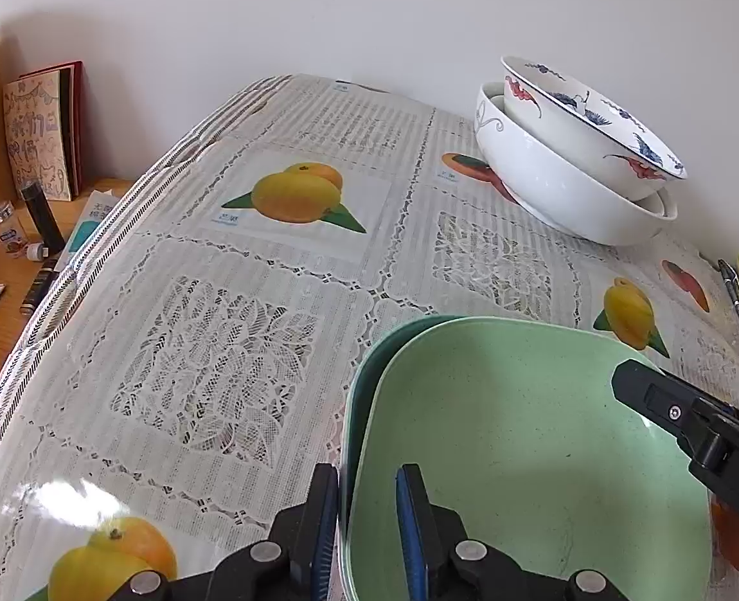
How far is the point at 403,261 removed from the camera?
224 mm

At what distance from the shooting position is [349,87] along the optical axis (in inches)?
14.80

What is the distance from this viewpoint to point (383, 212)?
249mm

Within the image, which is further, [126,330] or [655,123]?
[655,123]

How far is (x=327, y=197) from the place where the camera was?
0.813ft

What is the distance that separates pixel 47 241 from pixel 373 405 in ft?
1.60

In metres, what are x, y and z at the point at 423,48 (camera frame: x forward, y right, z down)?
(0.353, 0.055, -0.269)

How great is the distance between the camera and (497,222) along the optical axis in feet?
0.90

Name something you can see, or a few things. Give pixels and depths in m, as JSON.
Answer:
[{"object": "light green plate", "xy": [525, 476], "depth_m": 0.128}, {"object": "table", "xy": [218, 346], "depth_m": 0.167}]

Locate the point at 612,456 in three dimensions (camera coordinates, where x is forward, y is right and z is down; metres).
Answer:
(0.132, 0.102, 0.059)

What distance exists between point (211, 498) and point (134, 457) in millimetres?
37

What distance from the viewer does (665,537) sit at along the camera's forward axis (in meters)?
0.10

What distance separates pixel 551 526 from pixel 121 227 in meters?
0.27

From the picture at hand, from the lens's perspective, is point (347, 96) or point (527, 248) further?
point (347, 96)

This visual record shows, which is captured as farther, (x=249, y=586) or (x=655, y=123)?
(x=655, y=123)

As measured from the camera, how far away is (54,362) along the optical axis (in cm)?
14.4

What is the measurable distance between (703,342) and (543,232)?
0.19 meters

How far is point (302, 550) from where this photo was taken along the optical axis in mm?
68
